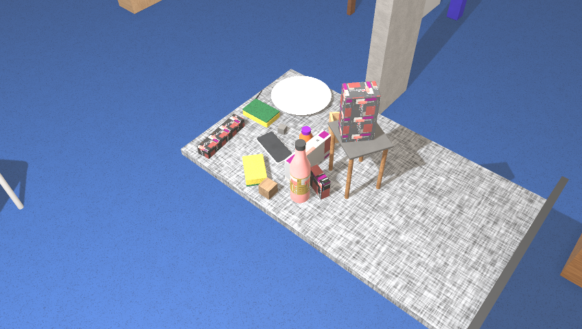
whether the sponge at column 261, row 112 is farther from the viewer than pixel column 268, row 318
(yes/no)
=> No.
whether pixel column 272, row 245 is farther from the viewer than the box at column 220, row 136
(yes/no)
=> Yes.
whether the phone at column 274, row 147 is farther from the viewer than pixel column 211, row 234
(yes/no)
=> No.
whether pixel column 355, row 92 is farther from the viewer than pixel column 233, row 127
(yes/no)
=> No.
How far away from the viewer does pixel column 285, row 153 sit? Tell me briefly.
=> Somewhere near 157cm.
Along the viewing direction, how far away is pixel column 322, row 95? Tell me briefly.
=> 176cm or so.
